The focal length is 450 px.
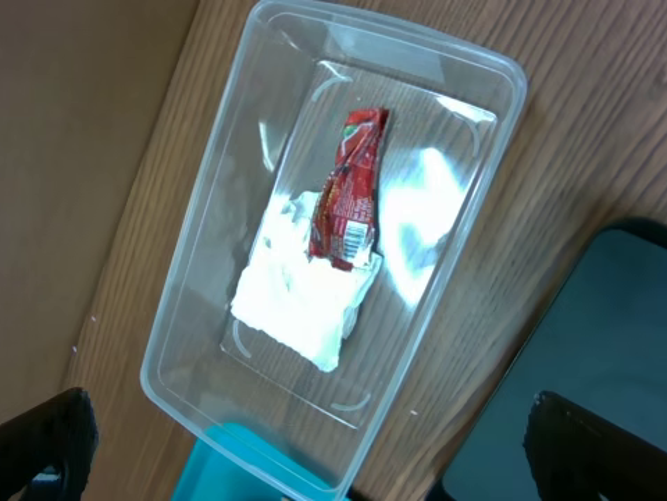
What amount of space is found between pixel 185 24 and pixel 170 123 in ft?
0.308

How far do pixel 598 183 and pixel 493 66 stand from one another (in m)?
0.136

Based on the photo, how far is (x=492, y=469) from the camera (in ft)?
1.204

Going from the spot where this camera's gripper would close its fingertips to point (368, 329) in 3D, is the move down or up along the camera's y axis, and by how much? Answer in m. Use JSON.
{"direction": "down", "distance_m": 0.033}

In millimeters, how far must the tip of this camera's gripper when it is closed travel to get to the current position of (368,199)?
286

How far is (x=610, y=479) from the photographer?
7.2 centimetres

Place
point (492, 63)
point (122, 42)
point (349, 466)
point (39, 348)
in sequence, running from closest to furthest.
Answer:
point (492, 63)
point (122, 42)
point (349, 466)
point (39, 348)

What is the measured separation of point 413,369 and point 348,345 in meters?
0.059

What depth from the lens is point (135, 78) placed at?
403 mm

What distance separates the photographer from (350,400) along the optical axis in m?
0.404

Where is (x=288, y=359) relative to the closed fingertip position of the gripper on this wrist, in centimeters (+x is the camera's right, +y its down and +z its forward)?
(-3.7, 6.8, 32.7)

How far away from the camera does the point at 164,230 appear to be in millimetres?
457

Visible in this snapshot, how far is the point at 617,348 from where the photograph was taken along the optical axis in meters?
0.332

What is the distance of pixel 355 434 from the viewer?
1.331ft

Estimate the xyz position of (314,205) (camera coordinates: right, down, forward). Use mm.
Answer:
(-16, -38, 381)

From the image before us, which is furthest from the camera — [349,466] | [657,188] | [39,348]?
[39,348]

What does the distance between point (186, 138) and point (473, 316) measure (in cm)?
31.2

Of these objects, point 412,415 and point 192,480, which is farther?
point 192,480

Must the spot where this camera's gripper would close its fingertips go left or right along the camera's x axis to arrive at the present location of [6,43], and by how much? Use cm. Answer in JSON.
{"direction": "left", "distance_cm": 21.9}

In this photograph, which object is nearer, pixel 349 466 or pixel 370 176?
pixel 370 176

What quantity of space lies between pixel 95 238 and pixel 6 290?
0.313 feet

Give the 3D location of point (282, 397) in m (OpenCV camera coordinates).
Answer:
(-0.049, 0.139, 0.427)

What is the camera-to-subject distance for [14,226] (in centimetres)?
36.8

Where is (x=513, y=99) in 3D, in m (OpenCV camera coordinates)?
(0.099, -0.083, 0.252)

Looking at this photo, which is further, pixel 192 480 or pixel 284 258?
pixel 192 480

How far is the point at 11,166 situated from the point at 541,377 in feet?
1.451

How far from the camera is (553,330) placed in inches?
13.55
